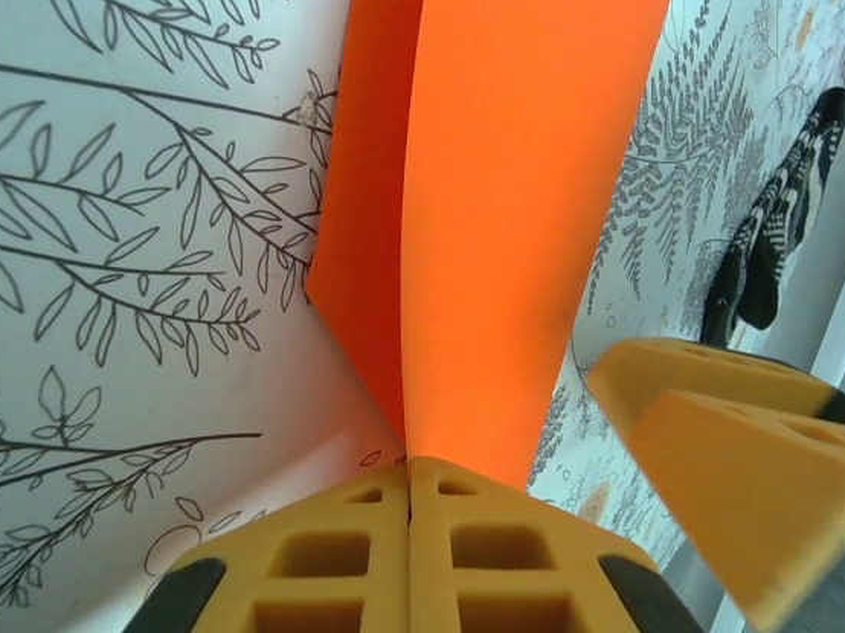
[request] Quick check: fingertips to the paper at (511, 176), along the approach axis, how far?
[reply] Approximately 0.049 metres.
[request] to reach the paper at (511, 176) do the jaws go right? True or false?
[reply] true
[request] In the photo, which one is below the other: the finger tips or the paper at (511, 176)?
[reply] The finger tips.
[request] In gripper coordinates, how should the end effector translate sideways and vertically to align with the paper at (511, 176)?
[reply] 0.021 metres right, 0.036 metres up.
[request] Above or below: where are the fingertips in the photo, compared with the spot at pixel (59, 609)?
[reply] Above.
